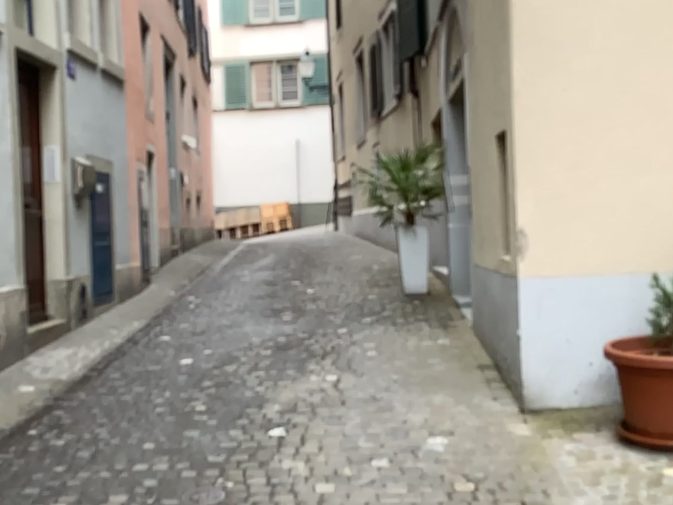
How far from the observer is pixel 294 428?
483cm

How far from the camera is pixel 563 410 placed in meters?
4.92

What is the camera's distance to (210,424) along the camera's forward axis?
4.95 meters

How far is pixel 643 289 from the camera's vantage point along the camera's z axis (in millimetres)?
4898

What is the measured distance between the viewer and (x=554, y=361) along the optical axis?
191 inches

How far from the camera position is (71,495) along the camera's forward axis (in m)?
3.92

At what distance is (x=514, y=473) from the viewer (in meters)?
4.12

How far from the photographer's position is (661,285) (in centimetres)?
463
